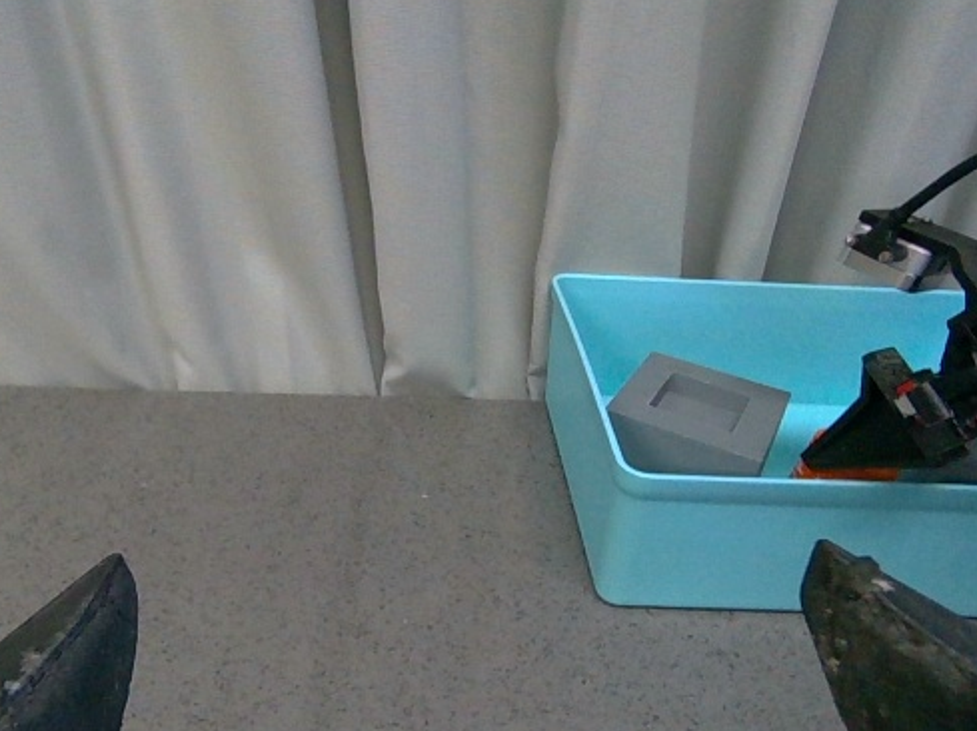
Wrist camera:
From the fingertips, the distance to the box near x=672, y=540 comes to 35 cm.
